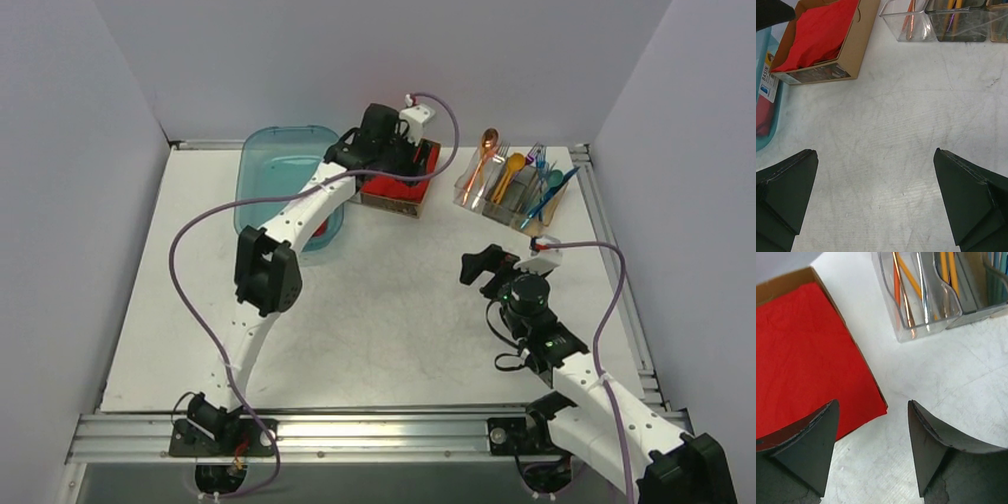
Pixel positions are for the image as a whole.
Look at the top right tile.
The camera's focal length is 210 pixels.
Query: How far apart are the spot at pixel (904,94) and the spot at pixel (953,77) in real space, point to point? (Unit: meters) No need to be exact. Digits only.
Result: 0.08
Query: How far apart are the spot at pixel (968,49) and the table at (892,105) in real space, point to point? (Unit: meters) No need to be exact. Digits only.
Result: 0.14
Query: How far apart are the spot at pixel (813,168) and the spot at pixel (784,161) in real space, point to point? (Unit: meters) No need to be exact. Digits only.
Result: 0.03
Query: How far apart are the spot at pixel (895,95) and the spot at pixel (837,188) in real space, point to point? (Unit: meters) No need to be exact. Digits only.
Result: 0.18
Query: Give me the depth of the table at (892,105). (Unit: meters) No need to be exact. Digits only.
Result: 0.34
